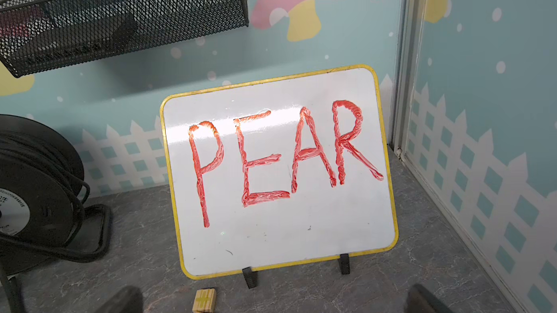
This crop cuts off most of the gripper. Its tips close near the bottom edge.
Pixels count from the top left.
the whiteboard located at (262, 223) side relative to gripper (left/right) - Left.
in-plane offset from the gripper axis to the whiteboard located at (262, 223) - Left by 2 centimetres and down by 20 centimetres.
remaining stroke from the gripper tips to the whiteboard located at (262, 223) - 28 centimetres.
